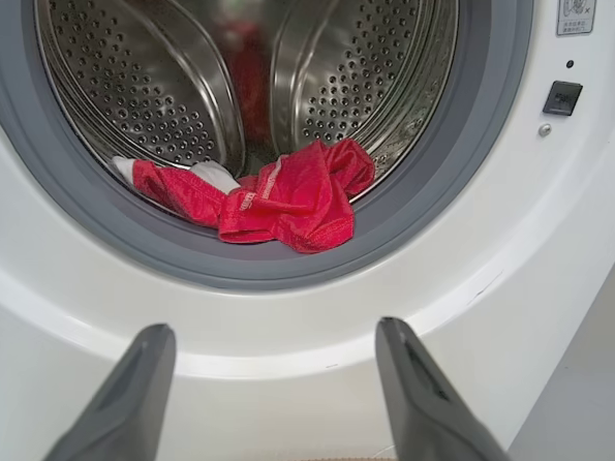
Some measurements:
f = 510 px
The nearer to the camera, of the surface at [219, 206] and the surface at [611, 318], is the surface at [219, 206].
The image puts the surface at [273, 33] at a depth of 586 millimeters.
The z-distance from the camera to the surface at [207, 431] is 424 millimeters.
